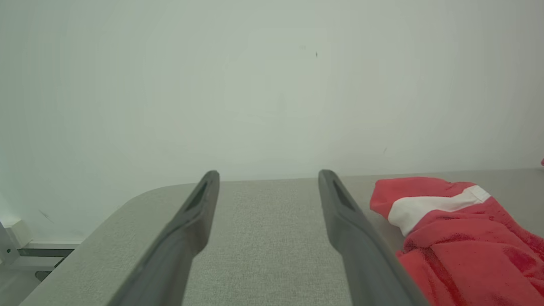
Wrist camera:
From where this photo was taken, how far away is the surface at 282,165? Tell me briefly.
Answer: About 68.4 cm.
Measure the straight-line distance from the surface at 89,70 to the surface at 282,165. Tell me briefly.
Answer: It's about 56.0 cm.
Which one is closer to the lens, the surface at 356,146 or the surface at 323,6, in this image? Tell me briefly.
Answer: The surface at 323,6, I think.
I need the depth offset of the surface at 89,70 relative to the surface at 294,281, please. Tell me briefly.
Answer: 35.8 cm more distance.
Which of these two is further from the camera: the surface at 311,48, the surface at 398,210? Tell me briefly.
Answer: The surface at 311,48, I'd say.
What is the distance between the surface at 294,281 and the surface at 323,6, measured point to point? Tell me briefly.
Answer: Estimated: 57.3 cm.
